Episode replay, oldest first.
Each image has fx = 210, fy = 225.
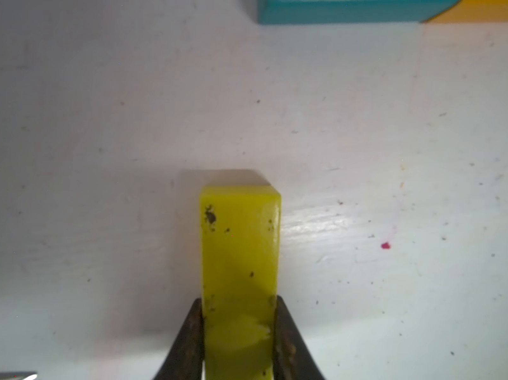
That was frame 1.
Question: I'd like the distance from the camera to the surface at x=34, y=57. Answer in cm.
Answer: 6 cm.

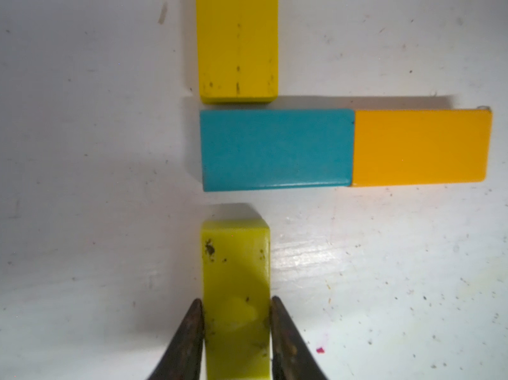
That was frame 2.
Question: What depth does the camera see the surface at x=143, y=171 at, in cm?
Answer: 9 cm.

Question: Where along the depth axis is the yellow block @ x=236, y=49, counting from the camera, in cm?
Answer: 8 cm.

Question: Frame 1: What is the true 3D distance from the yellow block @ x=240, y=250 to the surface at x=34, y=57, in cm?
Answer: 9 cm.

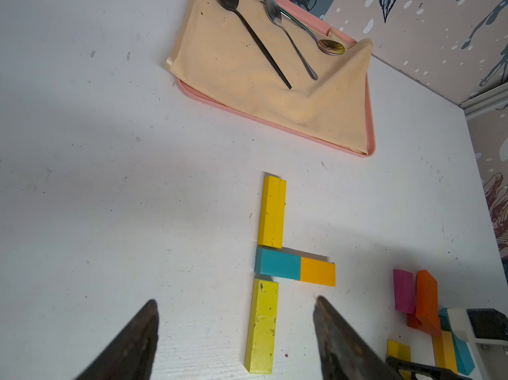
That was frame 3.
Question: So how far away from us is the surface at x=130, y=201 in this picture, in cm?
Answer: 22 cm.

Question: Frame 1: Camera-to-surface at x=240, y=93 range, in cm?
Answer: 7 cm.

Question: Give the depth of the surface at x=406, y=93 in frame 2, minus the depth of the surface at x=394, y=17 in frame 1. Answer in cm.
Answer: 3 cm.

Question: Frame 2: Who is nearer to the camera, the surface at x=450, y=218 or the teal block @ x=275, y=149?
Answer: The teal block @ x=275, y=149.

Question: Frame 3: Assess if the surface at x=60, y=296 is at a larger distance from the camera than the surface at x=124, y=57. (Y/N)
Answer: N.

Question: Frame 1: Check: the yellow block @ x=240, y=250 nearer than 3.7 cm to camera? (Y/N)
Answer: N.

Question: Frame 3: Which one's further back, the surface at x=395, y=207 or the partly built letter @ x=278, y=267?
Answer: The surface at x=395, y=207.

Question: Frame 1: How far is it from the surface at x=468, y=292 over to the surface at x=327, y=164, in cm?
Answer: 10 cm.

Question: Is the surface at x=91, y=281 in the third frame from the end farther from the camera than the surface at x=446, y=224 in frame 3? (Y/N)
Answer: N.

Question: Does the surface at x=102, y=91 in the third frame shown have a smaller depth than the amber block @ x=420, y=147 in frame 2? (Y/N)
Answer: N.

